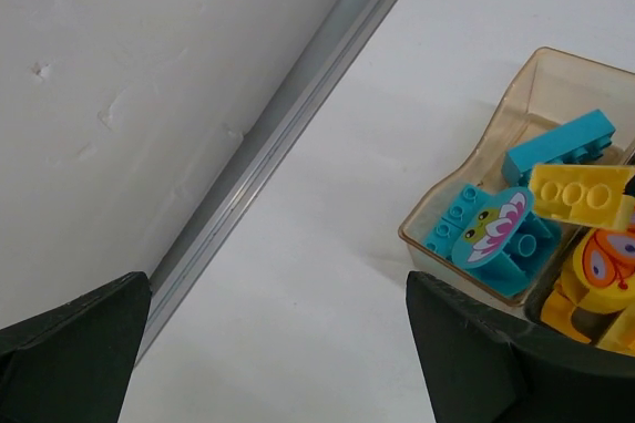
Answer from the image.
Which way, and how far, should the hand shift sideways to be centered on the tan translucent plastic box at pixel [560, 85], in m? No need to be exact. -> 0.19 to the right
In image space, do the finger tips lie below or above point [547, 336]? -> above
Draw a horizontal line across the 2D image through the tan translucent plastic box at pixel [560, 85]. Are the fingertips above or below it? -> below
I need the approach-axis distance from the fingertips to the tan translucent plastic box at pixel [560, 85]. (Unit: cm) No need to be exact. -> 18
